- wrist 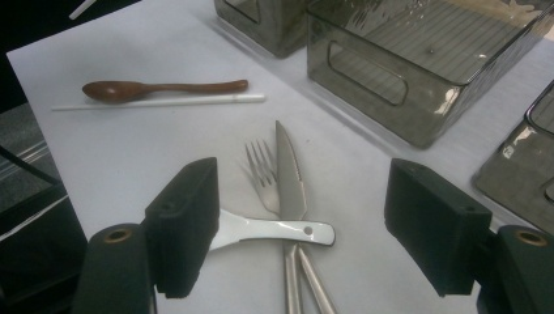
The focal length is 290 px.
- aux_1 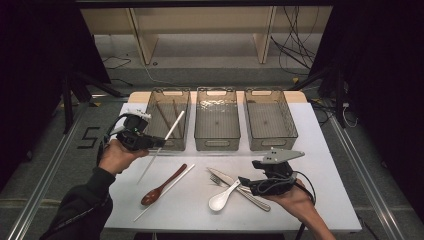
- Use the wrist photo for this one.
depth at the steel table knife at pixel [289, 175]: 24 cm
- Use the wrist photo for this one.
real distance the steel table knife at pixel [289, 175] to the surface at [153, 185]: 12 cm
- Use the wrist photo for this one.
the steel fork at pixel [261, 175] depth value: 25 cm
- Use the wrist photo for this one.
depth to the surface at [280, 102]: 30 cm
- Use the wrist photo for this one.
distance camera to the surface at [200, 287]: 20 cm
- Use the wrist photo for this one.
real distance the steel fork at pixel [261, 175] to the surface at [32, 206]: 34 cm
